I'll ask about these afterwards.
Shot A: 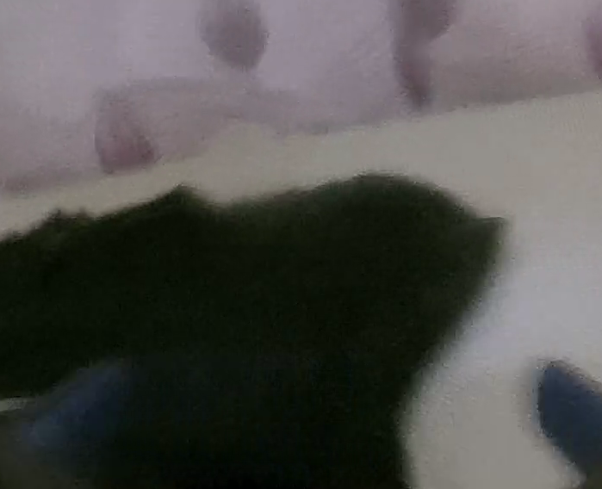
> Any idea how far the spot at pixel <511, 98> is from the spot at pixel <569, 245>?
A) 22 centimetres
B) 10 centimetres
A)
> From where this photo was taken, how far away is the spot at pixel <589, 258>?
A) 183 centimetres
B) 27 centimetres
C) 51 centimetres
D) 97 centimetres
B)
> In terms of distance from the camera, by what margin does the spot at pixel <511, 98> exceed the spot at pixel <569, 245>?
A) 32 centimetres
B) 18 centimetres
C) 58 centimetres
B)
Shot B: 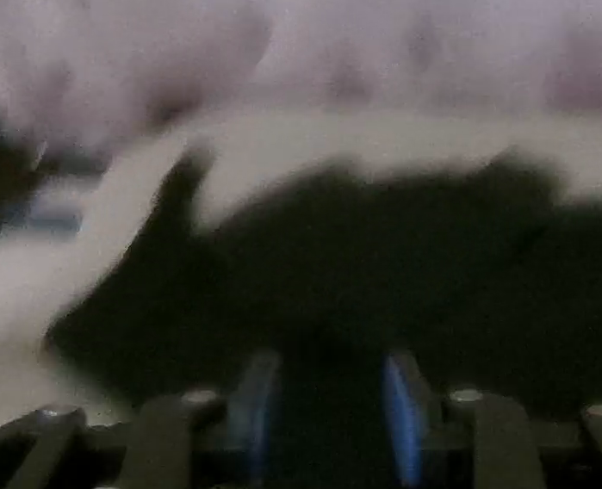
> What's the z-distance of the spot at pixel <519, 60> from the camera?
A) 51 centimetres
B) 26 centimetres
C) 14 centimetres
A)
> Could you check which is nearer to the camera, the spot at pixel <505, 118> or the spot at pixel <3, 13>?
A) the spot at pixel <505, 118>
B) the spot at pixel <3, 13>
A)
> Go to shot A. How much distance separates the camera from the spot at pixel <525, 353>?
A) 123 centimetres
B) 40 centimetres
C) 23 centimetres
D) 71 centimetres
C)
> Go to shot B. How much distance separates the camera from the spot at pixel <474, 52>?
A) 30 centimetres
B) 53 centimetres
B)
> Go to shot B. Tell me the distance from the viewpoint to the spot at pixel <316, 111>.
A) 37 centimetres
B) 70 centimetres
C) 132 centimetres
B)
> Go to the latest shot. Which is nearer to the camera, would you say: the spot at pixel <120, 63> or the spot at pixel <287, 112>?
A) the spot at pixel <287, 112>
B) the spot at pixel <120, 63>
A)
